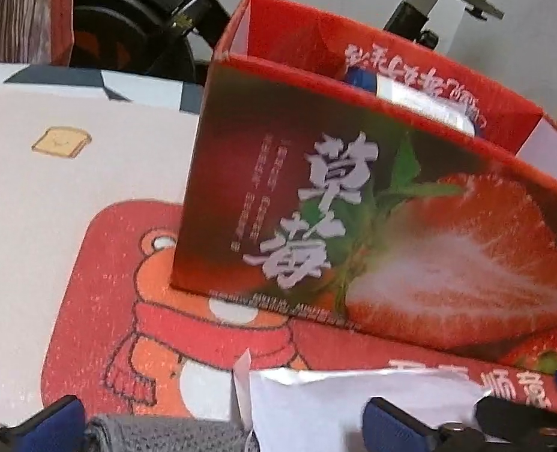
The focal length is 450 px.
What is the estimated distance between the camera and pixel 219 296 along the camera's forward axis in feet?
0.77

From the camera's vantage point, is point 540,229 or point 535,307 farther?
point 535,307

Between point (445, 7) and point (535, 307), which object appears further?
point (445, 7)

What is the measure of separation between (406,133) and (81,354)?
0.17 m

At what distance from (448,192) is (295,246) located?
77 millimetres

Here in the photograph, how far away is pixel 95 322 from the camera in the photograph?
203mm

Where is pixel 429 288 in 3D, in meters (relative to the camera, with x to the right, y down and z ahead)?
(0.080, 0.030, 0.226)

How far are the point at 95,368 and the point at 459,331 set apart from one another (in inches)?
7.93

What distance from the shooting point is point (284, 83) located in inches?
6.54

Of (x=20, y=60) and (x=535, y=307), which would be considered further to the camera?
(x=20, y=60)

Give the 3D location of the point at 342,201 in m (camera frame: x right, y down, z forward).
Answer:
(0.028, -0.011, 0.198)

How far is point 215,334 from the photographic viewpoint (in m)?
0.22

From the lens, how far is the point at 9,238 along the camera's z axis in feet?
0.74

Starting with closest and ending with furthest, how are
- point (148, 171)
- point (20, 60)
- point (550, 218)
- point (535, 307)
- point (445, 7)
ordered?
point (550, 218), point (535, 307), point (148, 171), point (20, 60), point (445, 7)

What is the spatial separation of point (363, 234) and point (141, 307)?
11.6cm

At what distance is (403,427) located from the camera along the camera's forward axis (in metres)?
0.11

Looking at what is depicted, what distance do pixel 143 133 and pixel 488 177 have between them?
10.70 inches

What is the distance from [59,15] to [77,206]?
562 mm

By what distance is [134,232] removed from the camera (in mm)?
261

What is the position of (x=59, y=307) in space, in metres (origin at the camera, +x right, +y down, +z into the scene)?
(-0.109, 0.039, 0.202)

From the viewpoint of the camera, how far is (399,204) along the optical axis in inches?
7.73

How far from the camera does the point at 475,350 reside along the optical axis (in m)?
0.26

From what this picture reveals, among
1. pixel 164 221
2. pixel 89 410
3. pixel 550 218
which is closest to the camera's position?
pixel 89 410
